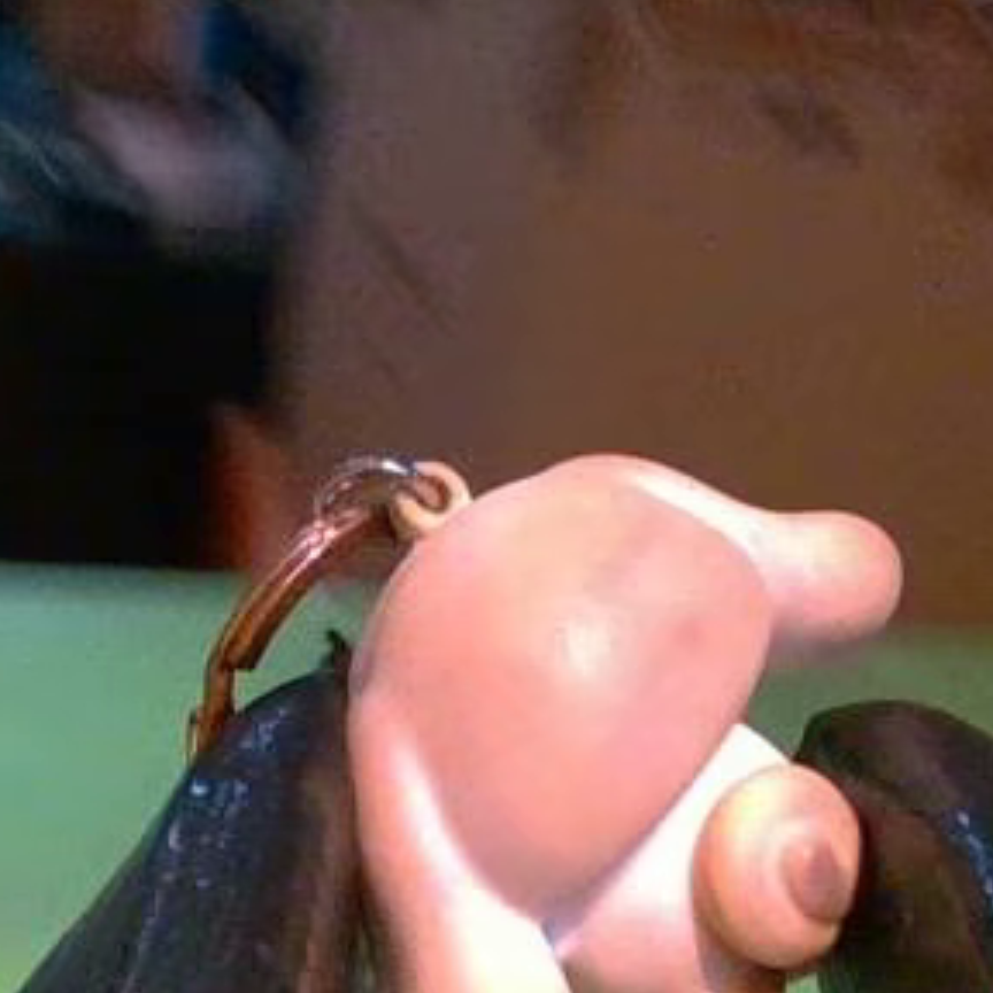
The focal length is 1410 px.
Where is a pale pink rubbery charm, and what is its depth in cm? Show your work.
Pixel: (584, 839)
Opposite edges: (356, 789), (854, 865)
Size in the image = √((854 − 356)² + (865 − 789)²) = 504 px
Actual size ≈ 3.1 cm
Distance = focal length × actual size / size in the image = 1410 × 3.1 / 504 = 8.7 cm
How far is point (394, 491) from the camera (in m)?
0.106
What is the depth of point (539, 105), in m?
0.502
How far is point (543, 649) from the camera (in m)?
0.086
